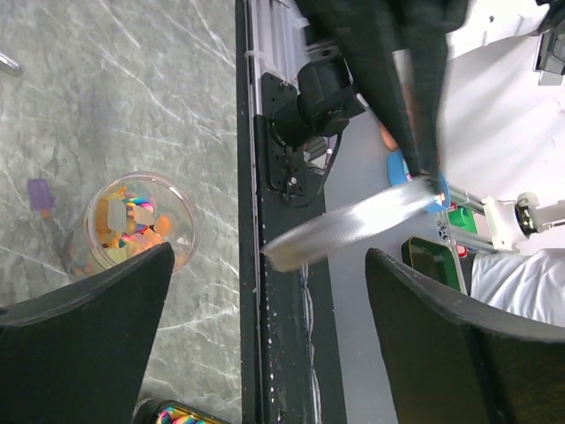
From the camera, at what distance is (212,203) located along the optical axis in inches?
16.32

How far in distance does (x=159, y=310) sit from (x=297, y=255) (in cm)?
5.9

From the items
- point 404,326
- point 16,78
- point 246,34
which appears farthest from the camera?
point 246,34

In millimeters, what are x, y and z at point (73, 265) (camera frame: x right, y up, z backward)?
(-181, -45, -298)

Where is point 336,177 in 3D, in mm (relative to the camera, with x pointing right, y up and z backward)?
(95, 63, -592)

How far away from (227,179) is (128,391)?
347mm

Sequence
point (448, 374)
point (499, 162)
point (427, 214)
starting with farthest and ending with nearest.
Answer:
1. point (499, 162)
2. point (427, 214)
3. point (448, 374)

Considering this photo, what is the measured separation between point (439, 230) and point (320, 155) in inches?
15.55

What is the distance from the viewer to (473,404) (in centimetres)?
6.7

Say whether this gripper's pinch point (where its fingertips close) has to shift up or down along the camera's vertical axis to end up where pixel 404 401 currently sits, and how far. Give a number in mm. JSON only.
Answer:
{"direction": "down", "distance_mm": 38}

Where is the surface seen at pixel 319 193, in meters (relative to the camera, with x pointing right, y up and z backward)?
(0.058, 0.033, -0.532)

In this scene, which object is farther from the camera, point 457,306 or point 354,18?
point 354,18

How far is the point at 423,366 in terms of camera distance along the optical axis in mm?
88

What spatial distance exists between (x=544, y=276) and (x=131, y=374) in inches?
38.34

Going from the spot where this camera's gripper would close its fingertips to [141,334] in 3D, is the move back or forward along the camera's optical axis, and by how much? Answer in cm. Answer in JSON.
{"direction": "back", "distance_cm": 3.2}

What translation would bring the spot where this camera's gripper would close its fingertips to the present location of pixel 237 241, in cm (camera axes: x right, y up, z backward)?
(-4.7, -1.6, -27.3)

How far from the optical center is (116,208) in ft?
0.91

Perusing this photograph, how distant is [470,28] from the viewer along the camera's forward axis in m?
0.34

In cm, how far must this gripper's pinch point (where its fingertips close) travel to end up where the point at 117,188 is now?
18.4

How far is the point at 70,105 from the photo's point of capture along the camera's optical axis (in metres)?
0.34

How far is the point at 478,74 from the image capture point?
1033 millimetres

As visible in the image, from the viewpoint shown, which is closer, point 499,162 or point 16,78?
point 16,78

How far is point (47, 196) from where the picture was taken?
30.3 centimetres

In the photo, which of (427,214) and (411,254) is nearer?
(411,254)

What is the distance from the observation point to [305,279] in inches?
18.40

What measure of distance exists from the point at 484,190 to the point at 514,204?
1.467 feet

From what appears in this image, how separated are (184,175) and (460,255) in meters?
0.74
